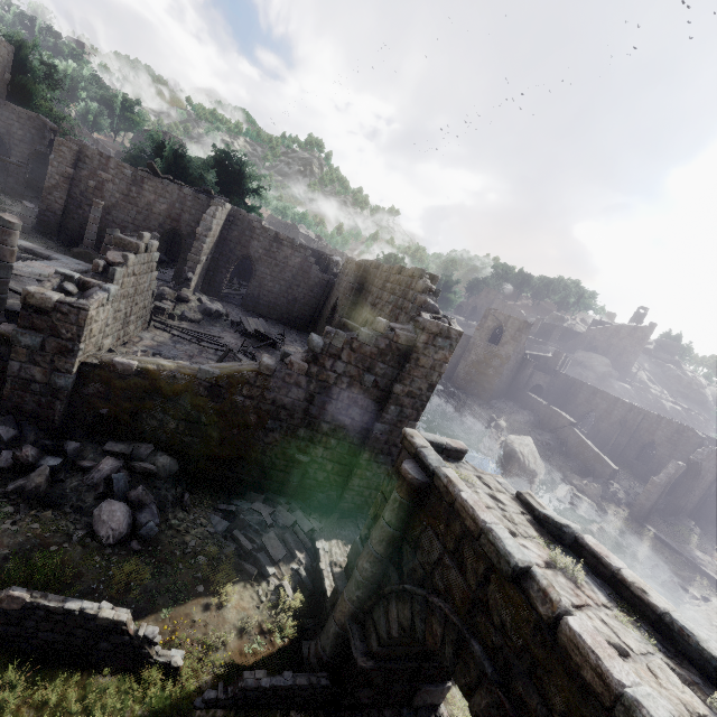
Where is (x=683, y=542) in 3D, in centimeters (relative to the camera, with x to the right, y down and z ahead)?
(2550, 1444, 2809)

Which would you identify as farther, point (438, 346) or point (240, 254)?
point (240, 254)

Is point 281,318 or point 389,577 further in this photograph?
point 281,318

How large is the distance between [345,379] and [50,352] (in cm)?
760

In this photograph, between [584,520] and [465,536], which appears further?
[584,520]

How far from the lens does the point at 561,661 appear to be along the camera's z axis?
12.8 feet

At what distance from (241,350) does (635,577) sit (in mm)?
15607

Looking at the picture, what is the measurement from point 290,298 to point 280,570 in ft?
74.5

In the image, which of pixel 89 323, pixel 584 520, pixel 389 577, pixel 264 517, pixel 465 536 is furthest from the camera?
pixel 584 520

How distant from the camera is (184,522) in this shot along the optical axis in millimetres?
9492

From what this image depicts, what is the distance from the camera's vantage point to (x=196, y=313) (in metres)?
20.5

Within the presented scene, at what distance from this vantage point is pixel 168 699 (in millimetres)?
5965

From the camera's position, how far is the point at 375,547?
6.99 m

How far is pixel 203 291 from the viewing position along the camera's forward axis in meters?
27.5

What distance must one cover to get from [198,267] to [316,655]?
71.6 feet

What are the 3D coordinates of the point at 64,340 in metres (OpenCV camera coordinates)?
(-7.25, -0.46, 8.84)

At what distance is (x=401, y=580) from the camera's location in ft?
21.4

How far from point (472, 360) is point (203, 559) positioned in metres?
44.4

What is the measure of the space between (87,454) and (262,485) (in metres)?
4.86

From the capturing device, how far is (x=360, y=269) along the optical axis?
19.9 metres

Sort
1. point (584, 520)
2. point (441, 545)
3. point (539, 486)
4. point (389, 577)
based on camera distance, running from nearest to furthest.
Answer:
point (441, 545) < point (389, 577) < point (584, 520) < point (539, 486)

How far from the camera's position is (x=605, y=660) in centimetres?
355

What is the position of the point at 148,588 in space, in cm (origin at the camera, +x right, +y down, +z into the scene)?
(-445, 488, 760)
